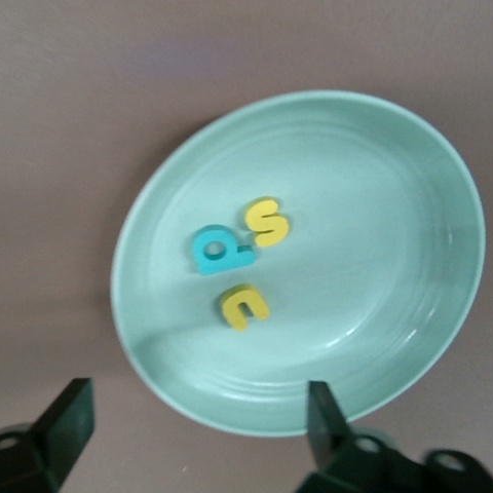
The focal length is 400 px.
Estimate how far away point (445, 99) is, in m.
0.21
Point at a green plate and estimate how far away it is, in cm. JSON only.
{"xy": [412, 308], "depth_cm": 24.2}
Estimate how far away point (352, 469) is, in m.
0.10
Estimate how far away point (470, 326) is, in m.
0.27
